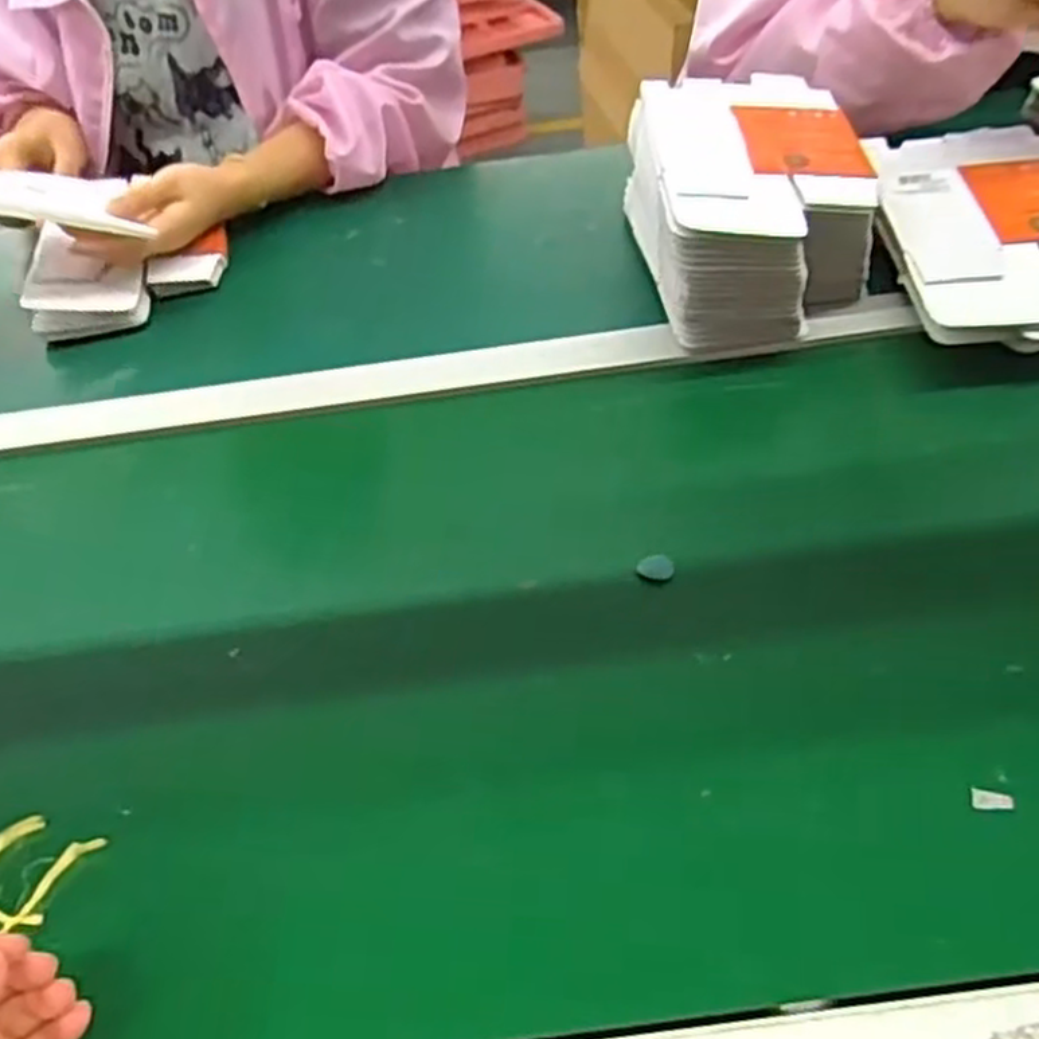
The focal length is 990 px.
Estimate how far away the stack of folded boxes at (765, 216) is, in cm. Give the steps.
Edges: (754, 77), (753, 352)
Actual span ≈ 19.4 cm
Span in pixels = sqrt((754 - 753)^2 + (352 - 77)^2) = 275 px
Depth = focal length * actual span / span in pixels = 990 * 19.4 / 275 = 69.8 cm
